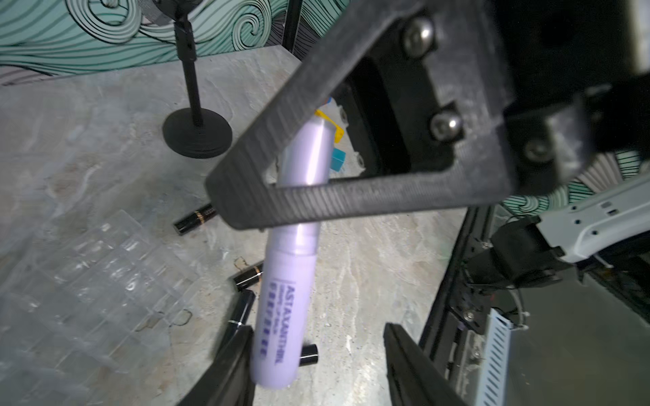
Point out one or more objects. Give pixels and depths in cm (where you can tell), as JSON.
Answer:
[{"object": "lavender tube", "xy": [281, 316], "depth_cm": 7.1}, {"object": "clear grid organizer", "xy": [105, 274]}]

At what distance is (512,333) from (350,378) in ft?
1.056

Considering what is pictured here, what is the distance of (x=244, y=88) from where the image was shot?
0.537m

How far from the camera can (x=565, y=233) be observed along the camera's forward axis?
299 mm

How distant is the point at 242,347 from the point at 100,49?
618 mm

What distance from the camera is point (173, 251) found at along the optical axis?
0.981ft

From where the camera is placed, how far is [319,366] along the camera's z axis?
0.281 m

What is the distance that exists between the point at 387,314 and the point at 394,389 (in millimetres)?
289

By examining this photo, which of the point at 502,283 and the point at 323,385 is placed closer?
the point at 323,385

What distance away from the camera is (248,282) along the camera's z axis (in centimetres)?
29.4

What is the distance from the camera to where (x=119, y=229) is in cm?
29.3

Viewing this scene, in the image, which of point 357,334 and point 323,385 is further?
point 357,334

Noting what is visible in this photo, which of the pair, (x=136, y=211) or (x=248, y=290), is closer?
(x=248, y=290)

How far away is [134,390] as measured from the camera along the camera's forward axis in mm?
221

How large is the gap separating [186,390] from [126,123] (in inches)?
15.30

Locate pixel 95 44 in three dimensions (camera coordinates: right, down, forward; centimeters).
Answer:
(-41.8, -28.4, 42.3)

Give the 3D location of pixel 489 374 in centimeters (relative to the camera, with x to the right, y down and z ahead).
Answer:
(25.4, 23.7, 34.3)

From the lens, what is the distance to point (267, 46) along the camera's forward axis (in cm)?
68.8
